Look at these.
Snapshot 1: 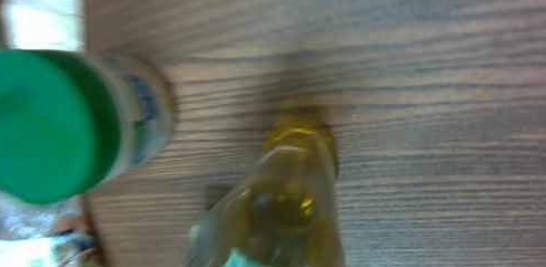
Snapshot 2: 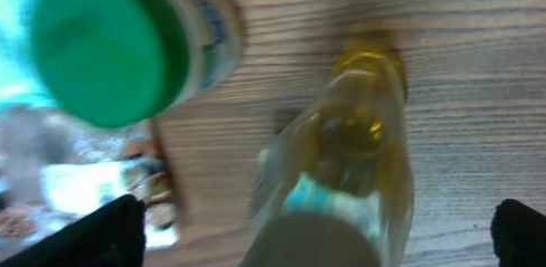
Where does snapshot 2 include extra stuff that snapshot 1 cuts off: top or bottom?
Bottom
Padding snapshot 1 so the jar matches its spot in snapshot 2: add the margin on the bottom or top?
Bottom
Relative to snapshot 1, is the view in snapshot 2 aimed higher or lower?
Lower
